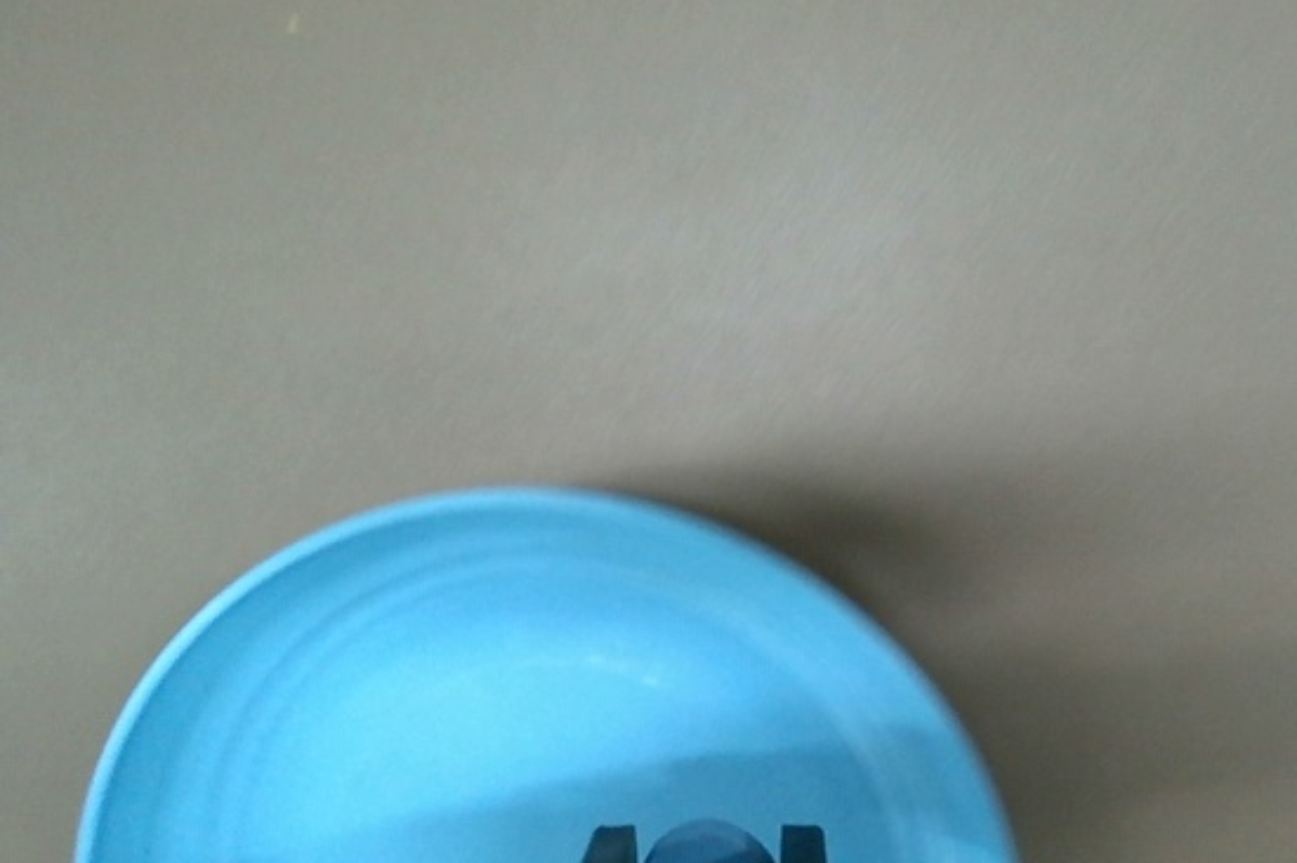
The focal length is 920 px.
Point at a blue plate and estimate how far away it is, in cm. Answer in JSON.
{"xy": [373, 753], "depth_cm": 20.1}
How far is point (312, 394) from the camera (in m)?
0.20
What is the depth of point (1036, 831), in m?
0.20
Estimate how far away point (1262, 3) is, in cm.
17.8
